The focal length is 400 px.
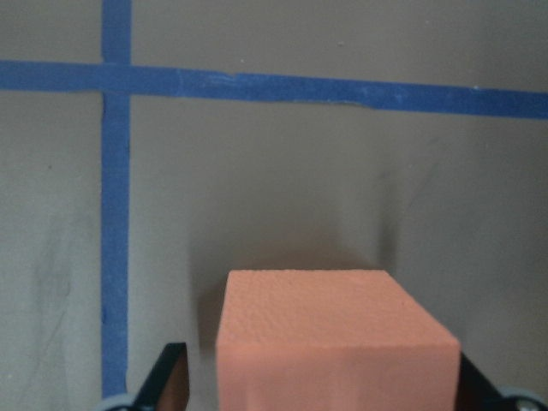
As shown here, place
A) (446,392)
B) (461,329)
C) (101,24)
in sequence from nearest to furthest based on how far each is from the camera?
(446,392) → (101,24) → (461,329)

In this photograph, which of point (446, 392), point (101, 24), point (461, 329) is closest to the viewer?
point (446, 392)

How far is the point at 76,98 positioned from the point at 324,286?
109mm

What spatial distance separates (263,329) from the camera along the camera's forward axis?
10.4 centimetres

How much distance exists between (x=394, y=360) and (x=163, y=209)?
9.3 centimetres

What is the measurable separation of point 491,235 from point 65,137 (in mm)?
163

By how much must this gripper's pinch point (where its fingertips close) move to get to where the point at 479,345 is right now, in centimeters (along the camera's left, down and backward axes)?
(-7.1, -0.2, -0.1)

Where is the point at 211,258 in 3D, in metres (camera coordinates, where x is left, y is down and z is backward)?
(0.025, 0.021, -0.150)

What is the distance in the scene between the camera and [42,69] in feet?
0.448

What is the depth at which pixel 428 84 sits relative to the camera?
0.144 meters

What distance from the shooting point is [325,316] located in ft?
0.371

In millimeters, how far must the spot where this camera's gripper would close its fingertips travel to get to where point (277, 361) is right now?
68

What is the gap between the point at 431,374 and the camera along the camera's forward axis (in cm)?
10.0

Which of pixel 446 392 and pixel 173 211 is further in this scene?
pixel 173 211

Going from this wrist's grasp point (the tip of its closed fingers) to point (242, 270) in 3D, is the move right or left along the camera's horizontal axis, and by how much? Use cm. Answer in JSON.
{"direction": "left", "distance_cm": 2.5}

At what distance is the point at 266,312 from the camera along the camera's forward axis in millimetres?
115

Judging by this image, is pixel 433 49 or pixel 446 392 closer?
pixel 446 392

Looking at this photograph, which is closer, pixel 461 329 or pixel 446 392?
pixel 446 392

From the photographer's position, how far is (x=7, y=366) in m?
0.151

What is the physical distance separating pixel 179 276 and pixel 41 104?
78mm

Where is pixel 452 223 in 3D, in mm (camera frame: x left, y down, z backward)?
(-67, 8, -153)

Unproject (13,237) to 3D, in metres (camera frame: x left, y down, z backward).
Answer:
(0.097, 0.013, -0.144)

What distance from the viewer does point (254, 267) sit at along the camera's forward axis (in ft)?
0.495

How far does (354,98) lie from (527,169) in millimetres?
72

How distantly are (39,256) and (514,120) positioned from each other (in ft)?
0.602

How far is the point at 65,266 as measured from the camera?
14.7 centimetres
